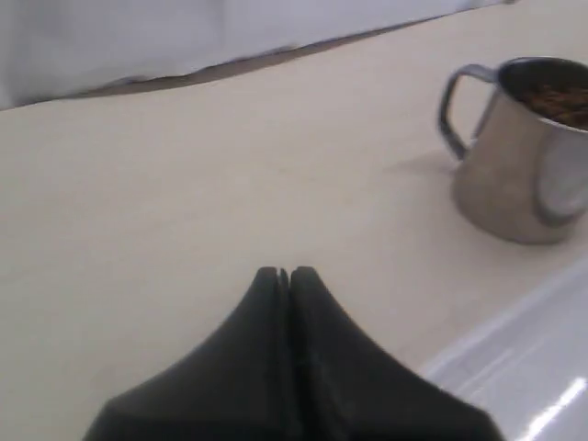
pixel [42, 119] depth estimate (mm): 337
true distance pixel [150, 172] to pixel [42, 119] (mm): 108
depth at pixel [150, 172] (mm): 296
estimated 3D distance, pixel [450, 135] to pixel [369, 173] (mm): 56
